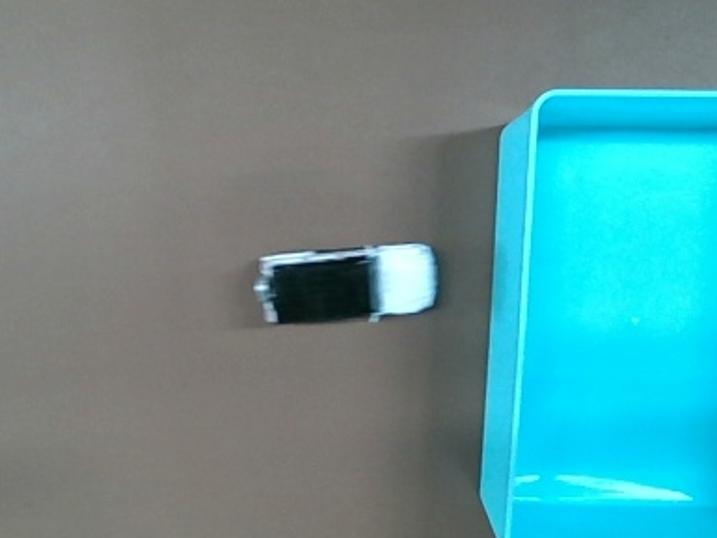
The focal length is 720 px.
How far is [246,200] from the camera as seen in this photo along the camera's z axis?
55.3 cm

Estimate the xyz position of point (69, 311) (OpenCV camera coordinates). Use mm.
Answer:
(-228, 34, 546)

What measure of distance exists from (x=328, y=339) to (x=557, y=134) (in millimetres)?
234

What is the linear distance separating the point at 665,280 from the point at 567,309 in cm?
7.9

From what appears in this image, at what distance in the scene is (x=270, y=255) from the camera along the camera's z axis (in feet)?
1.812

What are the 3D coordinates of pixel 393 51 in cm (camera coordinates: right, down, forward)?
(2.5, -16.2, 55.6)

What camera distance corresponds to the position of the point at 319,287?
0.527m

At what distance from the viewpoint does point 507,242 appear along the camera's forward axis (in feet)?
1.749

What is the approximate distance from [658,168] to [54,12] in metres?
0.473

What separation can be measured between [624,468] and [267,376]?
0.975 feet

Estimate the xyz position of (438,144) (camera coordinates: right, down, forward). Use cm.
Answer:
(5.9, -9.4, 56.5)

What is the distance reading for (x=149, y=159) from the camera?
1.785 ft

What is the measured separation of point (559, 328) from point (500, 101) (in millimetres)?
181

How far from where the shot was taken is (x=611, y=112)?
52.3cm

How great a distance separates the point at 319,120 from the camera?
1.819ft

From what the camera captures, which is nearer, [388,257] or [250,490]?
[388,257]

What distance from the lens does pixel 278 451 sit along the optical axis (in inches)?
22.47

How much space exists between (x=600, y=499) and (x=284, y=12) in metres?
0.457

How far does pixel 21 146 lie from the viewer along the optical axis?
0.533 meters

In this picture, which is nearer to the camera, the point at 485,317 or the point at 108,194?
the point at 108,194
